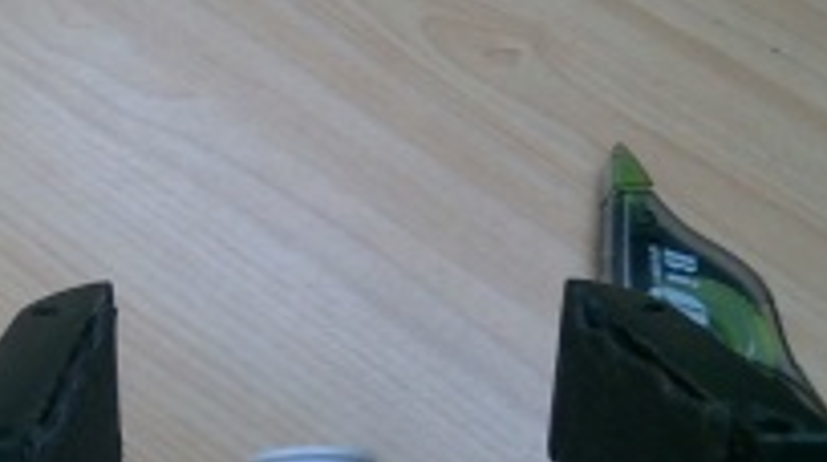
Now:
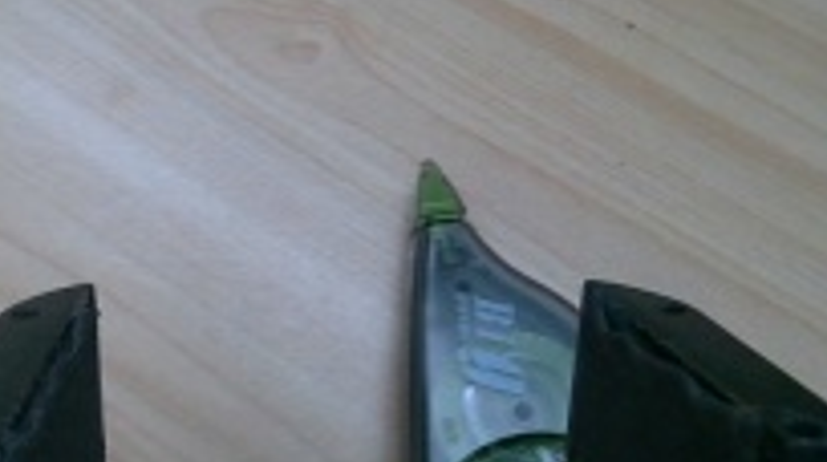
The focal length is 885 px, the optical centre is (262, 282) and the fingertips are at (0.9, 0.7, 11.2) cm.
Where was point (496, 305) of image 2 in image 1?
[682, 256]
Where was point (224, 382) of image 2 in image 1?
[452, 309]
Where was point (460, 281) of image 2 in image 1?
[651, 237]
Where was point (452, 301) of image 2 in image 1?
[644, 252]
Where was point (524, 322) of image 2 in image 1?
[707, 270]
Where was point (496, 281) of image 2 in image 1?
[680, 239]
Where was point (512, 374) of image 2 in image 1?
[697, 309]
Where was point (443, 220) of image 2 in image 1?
[633, 191]
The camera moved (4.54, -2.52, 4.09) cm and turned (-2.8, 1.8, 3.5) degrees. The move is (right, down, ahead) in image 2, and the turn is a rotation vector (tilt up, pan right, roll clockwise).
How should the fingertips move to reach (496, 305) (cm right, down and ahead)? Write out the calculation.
In image 1: (682, 256)
Lens distortion: small
With the camera's turn undone = (682, 256) rotated by (2.8, -1.8, -3.5) degrees = (646, 189)
Parallax in x = 646 − 496 = 150 px
Pixels from centre = 646 − 262 = 384 px
Depth = (focal length × move right − pixels from centre × move ahead) / parallax = (885 × 4.54 − 384 × 4.09) / 150 = (4017.9 − 1570.56) / 150 = 2447.34 / 150 = 16.3 cm
Right of the camera = (x − centre x) × depth / focal length = (496 − 262) × 16.3 / 885 = 4.3 cm
Down from the camera = (y − centre y) × depth / focal length = (305 − 282) × 16.3 / 885 = 0.4 cm
Offset = (right, down, depth) − fingertips = (4.3, 0.4, 16.3) − (0.9, 0.7, 11.2) = (3.4, -0.3, 5.1) cm
Is that point where the fingertips would close? no
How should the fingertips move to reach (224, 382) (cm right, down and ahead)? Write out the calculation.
In image 1: (452, 309)
Lens distortion: small
With the camera's turn undone = (452, 309) rotated by (2.8, -1.8, -3.5) degrees = (423, 255)
Parallax in x = 423 − 224 = 199 px
Pixels from centre = 423 − 262 = 161 px
Depth = (focal length × move right − pixels from centre × move ahead) / parallax = (885 × 4.54 − 161 × 4.09) / 199 = (4017.9 − 658.49) / 199 = 3359.41 / 199 = 16.9 cm
Right of the camera = (x − centre x) × depth / focal length = (224 − 262) × 16.9 / 885 = -0.7 cm
Down from the camera = (y − centre y) × depth / focal length = (382 − 282) × 16.9 / 885 = 1.9 cm
Offset = (right, down, depth) − fingertips = (-0.7, 1.9, 16.9) − (0.9, 0.7, 11.2) = (-1.6, 1.2, 5.7) cm
Is that point where the fingertips would close? no
